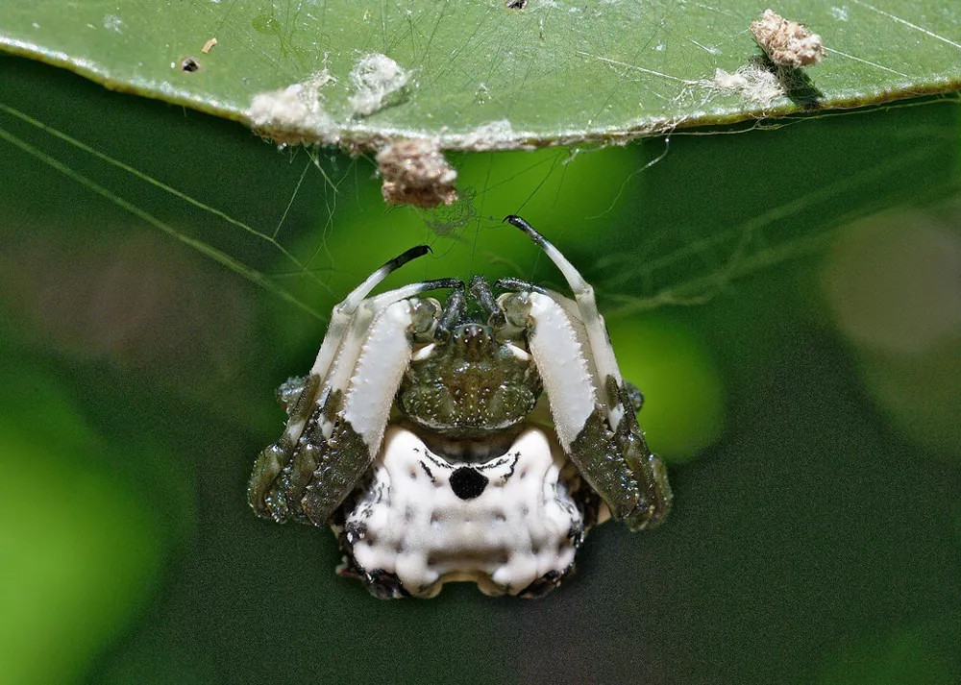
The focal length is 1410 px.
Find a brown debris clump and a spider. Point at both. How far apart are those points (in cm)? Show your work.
Brown debris clump: pixel (416, 174), depth ≈ 4.6 cm
Spider: pixel (461, 434), depth ≈ 5.4 cm
Gap across the image ≈ 0.9 cm
Depth gap = 5.4 - 4.6 = 0.8 cm
Total distance = √(gap across the image² + depth gap²) = √(0.9² + 0.8²) = 1.2 cm
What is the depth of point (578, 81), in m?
0.05
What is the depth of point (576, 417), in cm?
5.2
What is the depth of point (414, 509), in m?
0.05
